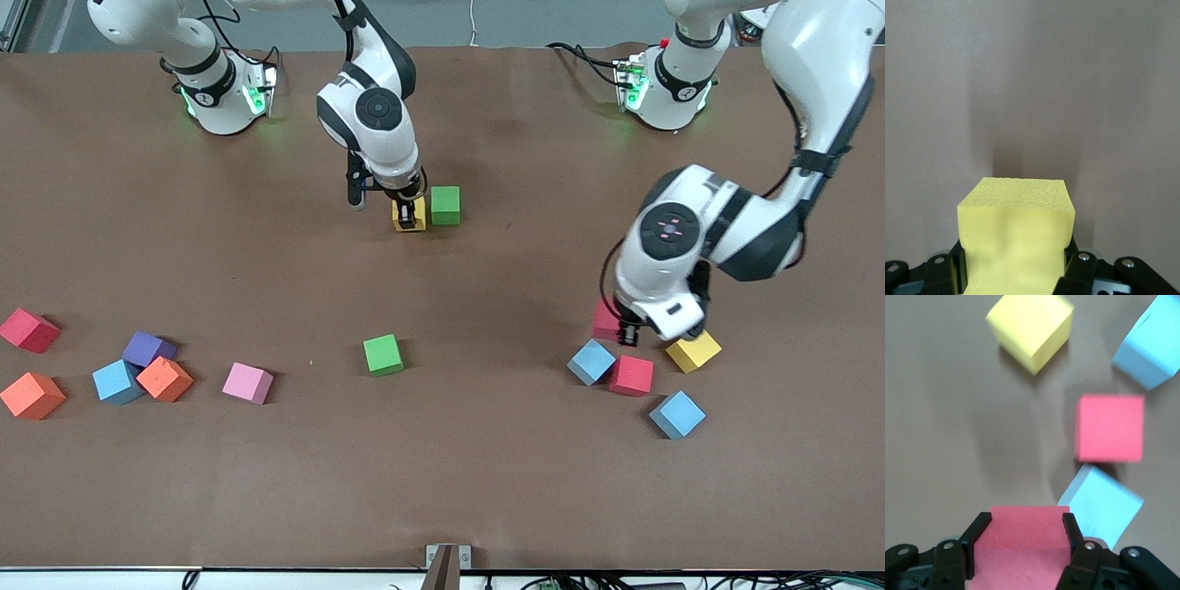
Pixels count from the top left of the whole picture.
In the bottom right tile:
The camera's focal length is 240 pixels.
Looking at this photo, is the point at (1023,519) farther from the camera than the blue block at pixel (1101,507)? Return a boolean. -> false
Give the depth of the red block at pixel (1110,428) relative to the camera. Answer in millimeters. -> roughly 226 millimeters
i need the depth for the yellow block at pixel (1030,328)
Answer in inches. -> roughly 9.1 inches
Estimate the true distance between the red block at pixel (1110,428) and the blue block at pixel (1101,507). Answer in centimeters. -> roughly 7.7 centimeters
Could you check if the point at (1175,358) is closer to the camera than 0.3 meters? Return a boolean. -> true
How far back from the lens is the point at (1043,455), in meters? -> roughly 0.292 meters
